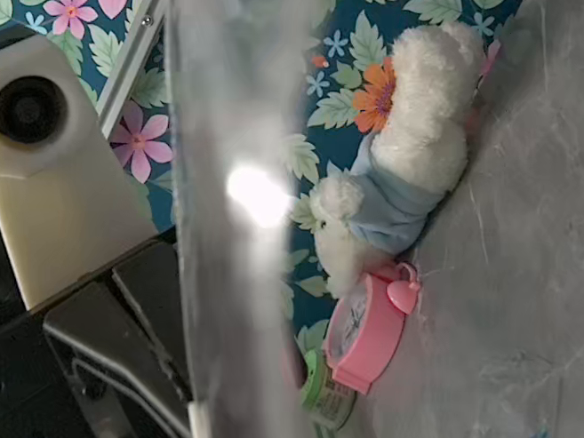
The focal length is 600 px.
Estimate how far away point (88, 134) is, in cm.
19.2
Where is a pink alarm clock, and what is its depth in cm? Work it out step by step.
Position in the image: (369, 320)
Endpoints: (342, 383), (388, 277)
Apparent span = sqrt((388 - 342)**2 + (383 - 277)**2) = 116 px
True span ~ 11.4 cm
Distance = focal length * true span / apparent span = 600 * 11.4 / 116 = 59.0 cm
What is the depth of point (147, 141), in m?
0.771
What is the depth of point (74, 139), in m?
0.190
